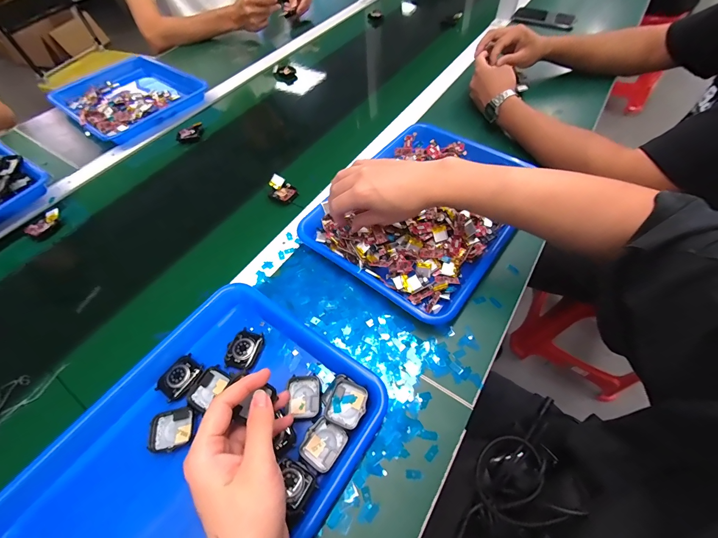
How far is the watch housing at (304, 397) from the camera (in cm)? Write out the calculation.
Endpoints: (303, 376), (303, 419)
Real size ≈ 4.7 cm
Size in the image = 419 − 376 = 43 px
Focal length ≈ 310 px
Depth = focal length × real size / size in the image = 310 × 4.7 / 43 = 33.9 cm
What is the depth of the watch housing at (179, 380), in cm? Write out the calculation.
Endpoints: (195, 360), (164, 394)
Real size ≈ 5.2 cm
Size in the image = √((195 − 164)² + (394 − 360)²) = 46 px
Depth = focal length × real size / size in the image = 310 × 5.2 / 46 = 35.0 cm
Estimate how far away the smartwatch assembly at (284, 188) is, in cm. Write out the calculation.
Endpoints: (268, 182), (295, 198)
Real size ≈ 5.2 cm
Size in the image = √((295 − 268)² + (198 − 182)²) = 31 px
Depth = focal length × real size / size in the image = 310 × 5.2 / 31 = 52.0 cm
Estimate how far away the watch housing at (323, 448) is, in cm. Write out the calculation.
Endpoints: (336, 425), (310, 466)
Real size ≈ 4.9 cm
Size in the image = √((336 − 310)² + (466 − 425)²) = 49 px
Depth = focal length × real size / size in the image = 310 × 4.9 / 49 = 31.0 cm
